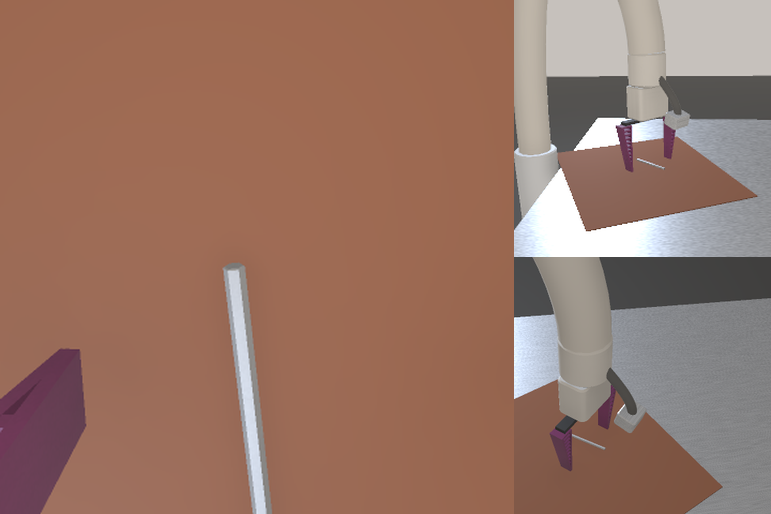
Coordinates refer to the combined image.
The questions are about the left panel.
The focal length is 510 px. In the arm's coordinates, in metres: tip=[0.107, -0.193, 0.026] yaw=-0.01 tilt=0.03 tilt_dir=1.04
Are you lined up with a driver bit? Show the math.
Driver bit: pixel (248, 386)
Spot straight below the gripper: (315, 368)
Error right in the picture ≈ -0.015 m
Error up in the picture ≈ -0.002 m
Picture right, in the arm's axes = (cos(yaw), sin(yaw)) = (cos(-0.01), sin(-0.01)) = (1.000, -0.010)
Picture up, in the arm's axes = (-sin(yaw), cos(yaw)) = (0.010, 1.000)
Move = error right × picture right + error up × picture up = -0.015 × (1.000, -0.010) + (-0.002) × (0.010, 1.000) = (-0.015, -0.002) m
Goal = tip + move = (0.107, -0.193) + (-0.015, -0.002) = (0.092, -0.195) m
Length of the move = √((-0.015)² + (-0.002)²) = 0.015 m
Lined up (within 0.02 m)? 0.015 < 0.02, so yes
